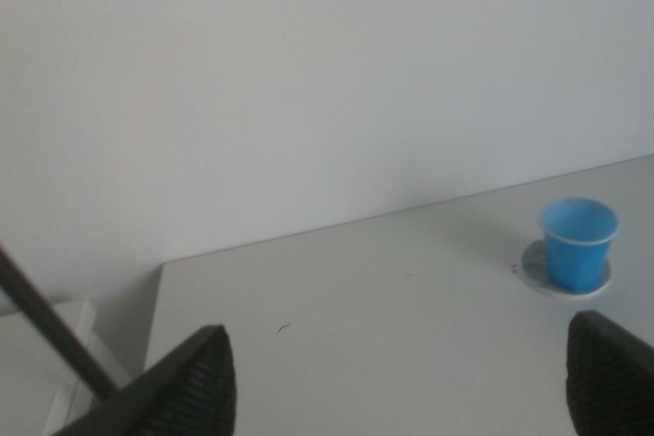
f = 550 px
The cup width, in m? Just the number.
0.059
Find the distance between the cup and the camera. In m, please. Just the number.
0.542
